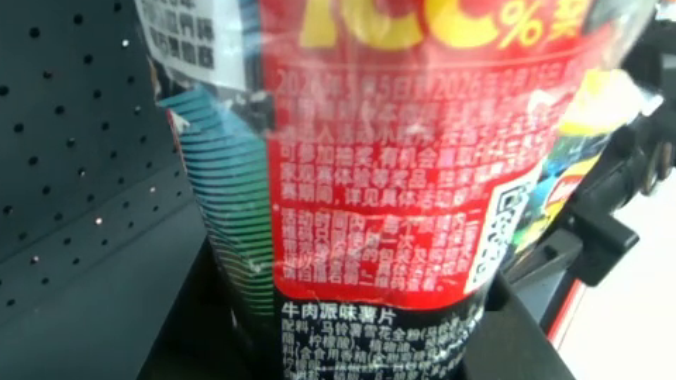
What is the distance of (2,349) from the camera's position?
287 millimetres

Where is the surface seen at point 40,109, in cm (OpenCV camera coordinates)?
(-17.5, -4.8, 25.3)

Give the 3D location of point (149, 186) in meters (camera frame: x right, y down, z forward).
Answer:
(-0.150, -0.003, 0.353)

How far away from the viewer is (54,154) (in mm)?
273

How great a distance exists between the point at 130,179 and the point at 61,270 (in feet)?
0.273

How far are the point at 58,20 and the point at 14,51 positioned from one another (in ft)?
0.095

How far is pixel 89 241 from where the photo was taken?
0.327m

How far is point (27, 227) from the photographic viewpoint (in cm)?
27.9

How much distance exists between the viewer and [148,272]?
0.351m

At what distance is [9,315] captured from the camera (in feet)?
0.970

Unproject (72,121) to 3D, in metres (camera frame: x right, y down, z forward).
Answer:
(-0.167, -0.043, 0.274)

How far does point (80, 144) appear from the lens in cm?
28.6

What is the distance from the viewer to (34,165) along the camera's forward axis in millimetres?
265

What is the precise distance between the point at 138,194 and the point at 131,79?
0.094 metres

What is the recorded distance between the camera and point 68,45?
24.9 centimetres

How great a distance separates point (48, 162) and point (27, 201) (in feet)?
0.095
